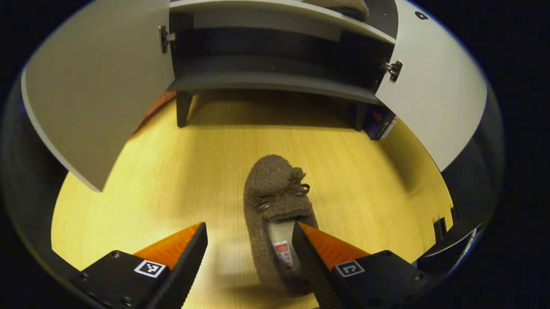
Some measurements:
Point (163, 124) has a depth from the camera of thirty-three centimetres.
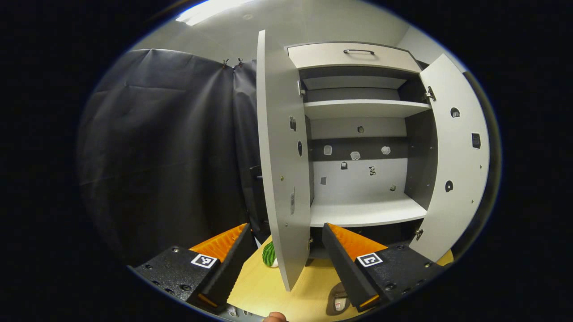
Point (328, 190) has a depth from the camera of sixty-nine centimetres.
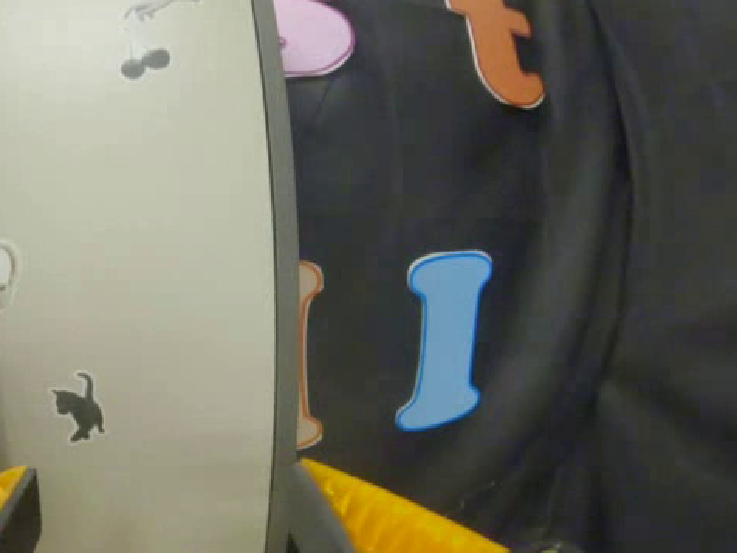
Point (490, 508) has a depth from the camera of eighty-six centimetres.
